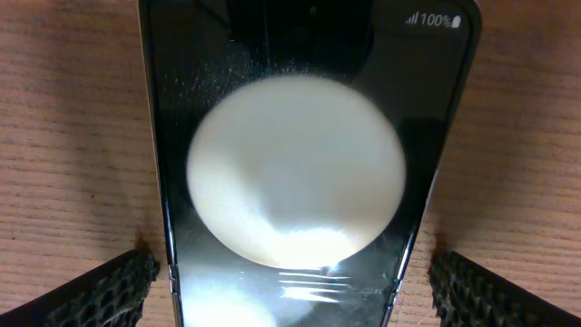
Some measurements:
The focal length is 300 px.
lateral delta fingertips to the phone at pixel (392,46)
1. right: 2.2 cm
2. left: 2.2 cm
1

